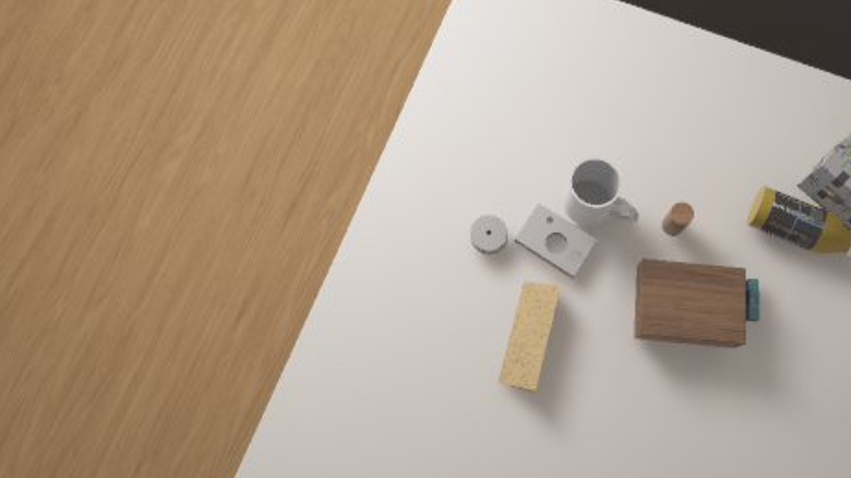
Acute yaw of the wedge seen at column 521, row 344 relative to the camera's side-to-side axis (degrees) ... 74 deg
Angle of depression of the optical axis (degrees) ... 76 deg
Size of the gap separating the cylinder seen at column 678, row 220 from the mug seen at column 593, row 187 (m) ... 0.041 m
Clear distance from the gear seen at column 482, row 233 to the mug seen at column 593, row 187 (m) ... 0.086 m
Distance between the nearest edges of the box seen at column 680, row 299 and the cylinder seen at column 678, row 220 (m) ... 0.046 m
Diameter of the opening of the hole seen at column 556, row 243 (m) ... 0.030 m
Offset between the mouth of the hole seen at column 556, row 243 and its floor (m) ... 0.012 m
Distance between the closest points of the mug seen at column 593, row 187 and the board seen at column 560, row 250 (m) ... 0.009 m
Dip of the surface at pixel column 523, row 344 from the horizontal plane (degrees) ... 37 deg
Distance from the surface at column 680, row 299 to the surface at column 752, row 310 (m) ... 0.106 m
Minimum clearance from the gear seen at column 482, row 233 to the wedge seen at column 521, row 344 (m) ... 0.052 m
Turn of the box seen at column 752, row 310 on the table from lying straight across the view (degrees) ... 85 deg
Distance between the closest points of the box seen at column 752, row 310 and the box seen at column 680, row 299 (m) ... 0.013 m
